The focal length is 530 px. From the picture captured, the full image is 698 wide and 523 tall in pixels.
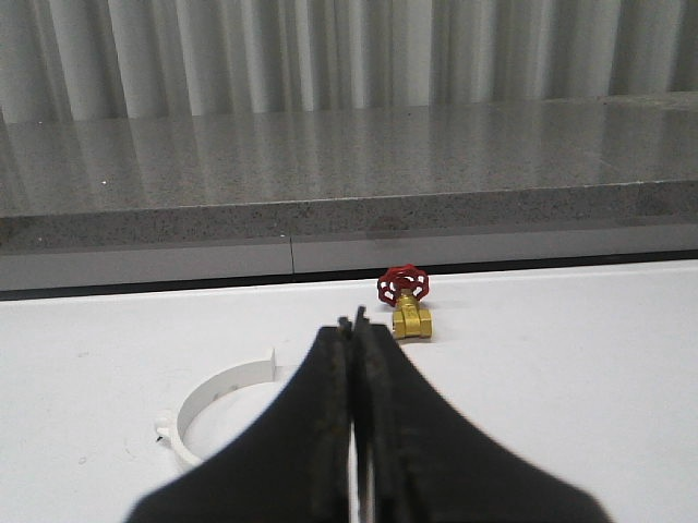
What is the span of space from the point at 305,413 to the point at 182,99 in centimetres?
114.5

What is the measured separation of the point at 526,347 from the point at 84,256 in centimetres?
46.6

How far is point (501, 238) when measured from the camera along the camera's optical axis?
602mm

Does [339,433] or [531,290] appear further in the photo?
[531,290]

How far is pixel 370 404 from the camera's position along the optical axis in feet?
0.301

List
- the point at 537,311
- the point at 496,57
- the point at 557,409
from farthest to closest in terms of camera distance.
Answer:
the point at 496,57 > the point at 537,311 > the point at 557,409

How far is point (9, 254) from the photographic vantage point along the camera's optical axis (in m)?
0.583

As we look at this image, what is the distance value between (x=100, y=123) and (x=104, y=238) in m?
0.618

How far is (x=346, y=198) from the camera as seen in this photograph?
1.873 ft

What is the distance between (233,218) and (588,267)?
398mm

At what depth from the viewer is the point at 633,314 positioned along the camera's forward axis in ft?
1.681

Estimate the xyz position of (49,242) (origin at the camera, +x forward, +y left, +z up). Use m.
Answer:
(0.578, 0.322, -0.005)

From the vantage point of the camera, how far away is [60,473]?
1.183 ft

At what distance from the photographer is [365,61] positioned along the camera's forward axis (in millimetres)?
1070

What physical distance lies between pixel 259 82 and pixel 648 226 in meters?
0.754

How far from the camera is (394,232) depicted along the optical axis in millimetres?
592

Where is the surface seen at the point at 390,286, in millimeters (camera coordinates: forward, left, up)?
(536, -41, -49)

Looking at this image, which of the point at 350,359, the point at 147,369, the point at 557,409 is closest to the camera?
the point at 350,359

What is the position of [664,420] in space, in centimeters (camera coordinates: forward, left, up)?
(37.8, -22.1, -12.8)

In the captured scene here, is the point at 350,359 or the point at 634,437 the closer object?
the point at 350,359

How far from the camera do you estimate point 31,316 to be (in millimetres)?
564

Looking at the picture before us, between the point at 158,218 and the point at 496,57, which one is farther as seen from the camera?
the point at 496,57

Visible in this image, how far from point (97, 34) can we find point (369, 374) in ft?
3.901
